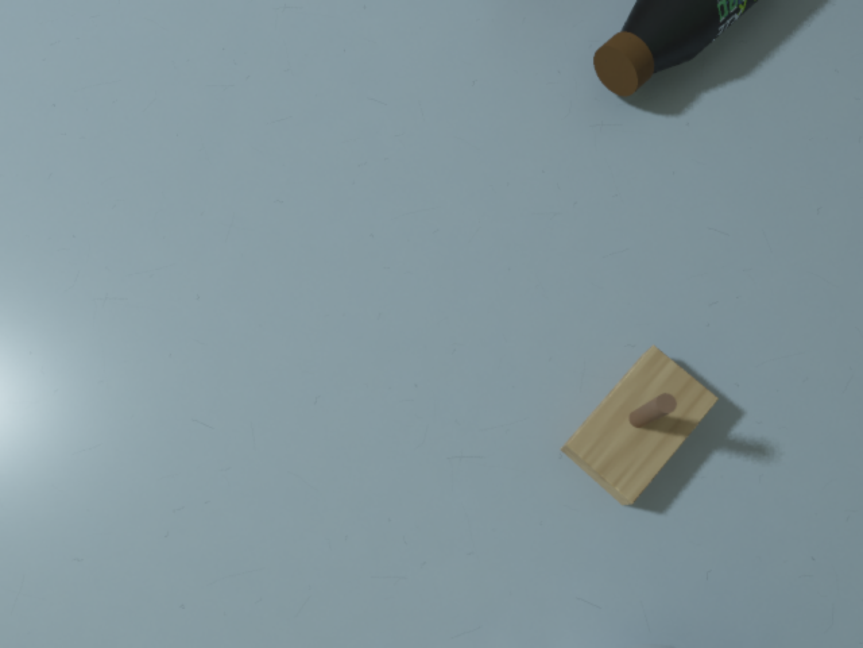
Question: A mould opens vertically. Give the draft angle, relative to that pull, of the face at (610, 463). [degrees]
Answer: 90°.

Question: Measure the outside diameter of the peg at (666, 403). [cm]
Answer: 0.8 cm.

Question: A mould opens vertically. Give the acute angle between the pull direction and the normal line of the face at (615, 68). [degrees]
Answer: 90°.

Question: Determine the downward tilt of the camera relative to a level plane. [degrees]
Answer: 73°.

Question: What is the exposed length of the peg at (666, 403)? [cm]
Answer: 4.0 cm.

